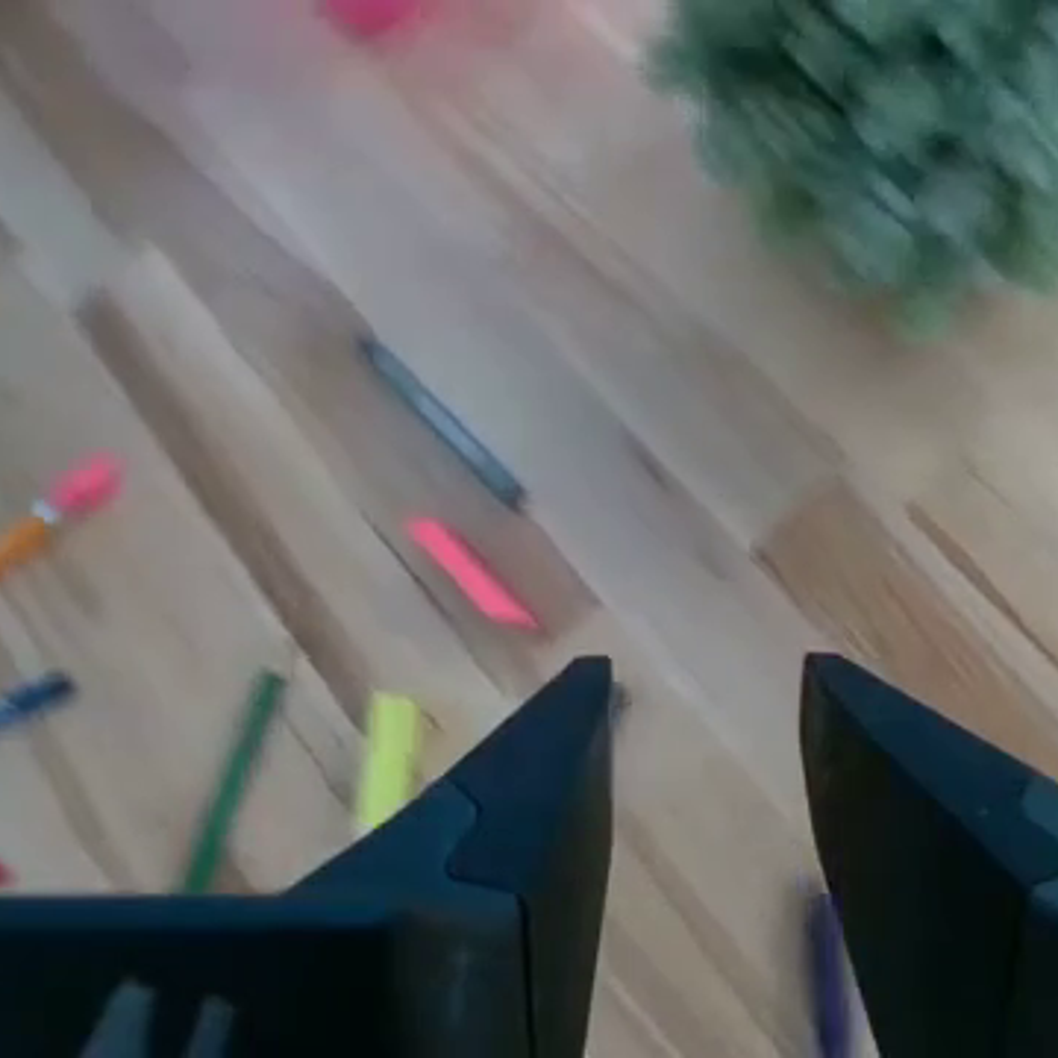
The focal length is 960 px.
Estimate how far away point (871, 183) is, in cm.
21.1
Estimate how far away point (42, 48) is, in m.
0.400
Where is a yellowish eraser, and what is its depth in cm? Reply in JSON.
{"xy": [389, 759], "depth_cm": 28.9}
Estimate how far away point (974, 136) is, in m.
0.201
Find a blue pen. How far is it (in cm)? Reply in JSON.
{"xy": [36, 695], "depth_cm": 33.0}
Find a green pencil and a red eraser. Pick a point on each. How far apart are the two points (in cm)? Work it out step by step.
Green pencil: at (207, 853), depth ≈ 30.7 cm
Red eraser: at (436, 539), depth ≈ 29.9 cm
Gap in the image plane ≈ 12.7 cm
Depth gap = 30.7 − 29.9 = 0.8 cm
Total distance = √(gap in the image plane² + depth gap²) = √(12.7² + 0.8²) = 12.7 cm
